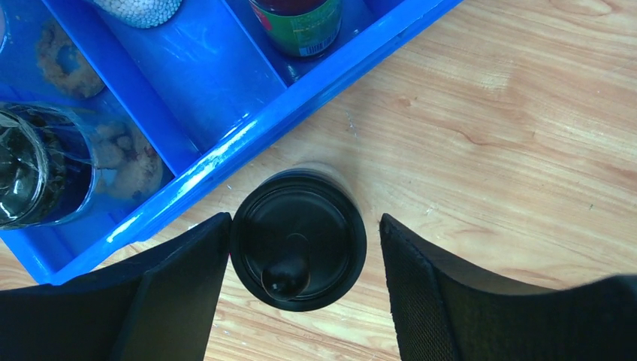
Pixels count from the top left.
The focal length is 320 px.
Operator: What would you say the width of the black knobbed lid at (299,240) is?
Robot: 6 cm
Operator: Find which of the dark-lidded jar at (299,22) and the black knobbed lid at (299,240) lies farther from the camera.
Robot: the dark-lidded jar
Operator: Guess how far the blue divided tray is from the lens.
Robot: 24 cm
